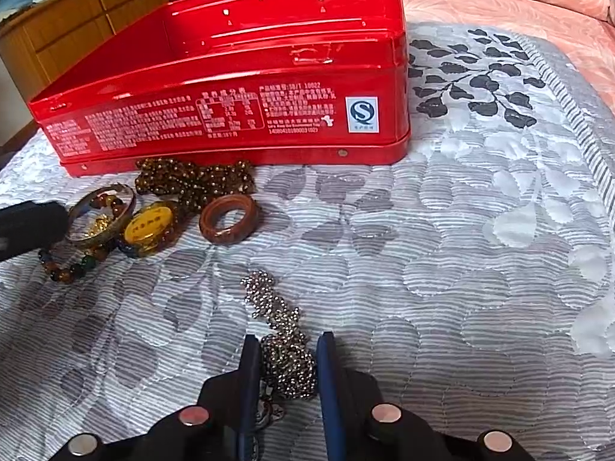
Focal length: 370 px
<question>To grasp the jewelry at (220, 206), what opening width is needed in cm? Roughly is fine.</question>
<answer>3</answer>
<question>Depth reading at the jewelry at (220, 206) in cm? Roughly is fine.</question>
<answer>18</answer>
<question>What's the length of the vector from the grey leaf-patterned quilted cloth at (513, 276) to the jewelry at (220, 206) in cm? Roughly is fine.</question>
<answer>14</answer>
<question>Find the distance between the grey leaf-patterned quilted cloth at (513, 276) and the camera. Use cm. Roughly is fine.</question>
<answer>13</answer>
